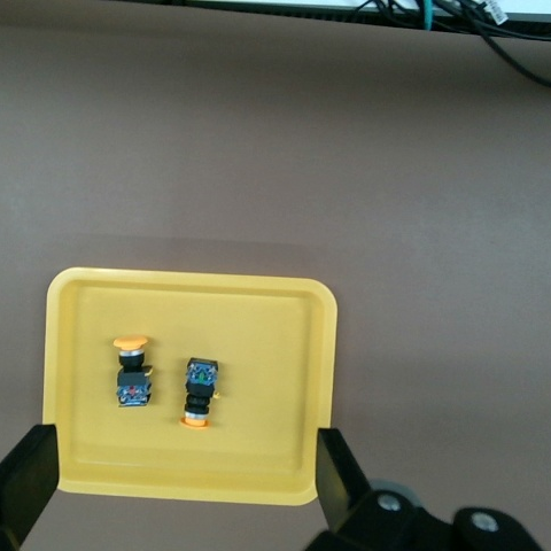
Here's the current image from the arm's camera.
claw tip to the yellow cap at (130, 343) distance: 35 centimetres
fingertip distance (the yellow tray at (268, 327)): 37 centimetres
